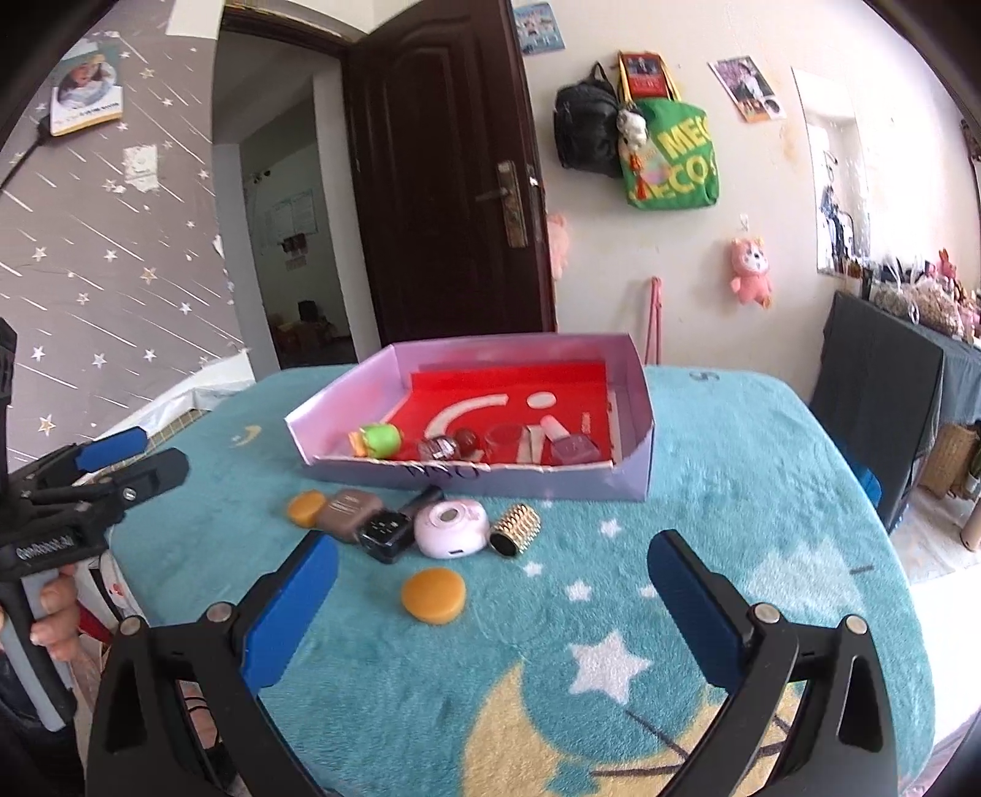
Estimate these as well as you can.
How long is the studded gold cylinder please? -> 3.7 cm
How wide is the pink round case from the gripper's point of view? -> 5.0 cm
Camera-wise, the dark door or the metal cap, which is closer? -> the metal cap
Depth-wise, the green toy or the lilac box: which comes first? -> the green toy
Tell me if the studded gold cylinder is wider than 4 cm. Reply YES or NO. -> NO
